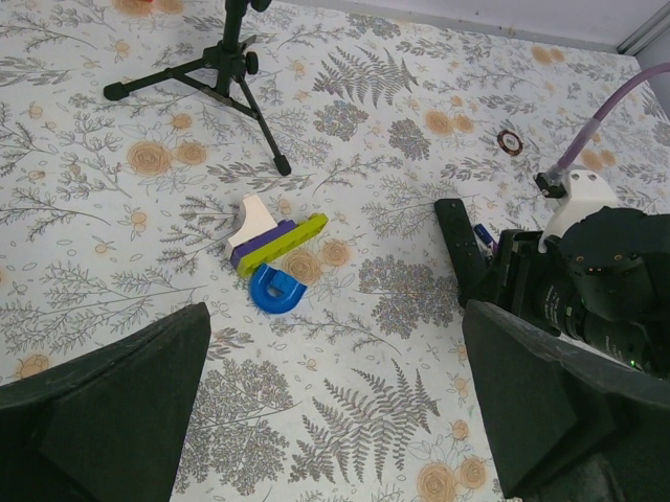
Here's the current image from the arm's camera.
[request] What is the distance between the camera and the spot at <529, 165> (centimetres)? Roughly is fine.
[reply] 61 centimetres
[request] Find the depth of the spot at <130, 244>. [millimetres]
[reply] 401 millimetres
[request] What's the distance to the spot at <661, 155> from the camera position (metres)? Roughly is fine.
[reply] 0.73 metres
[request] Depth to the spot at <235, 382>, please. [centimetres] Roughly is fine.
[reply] 38 centimetres
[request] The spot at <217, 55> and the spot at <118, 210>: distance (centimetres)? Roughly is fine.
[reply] 17 centimetres
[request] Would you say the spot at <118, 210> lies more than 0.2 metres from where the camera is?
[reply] yep
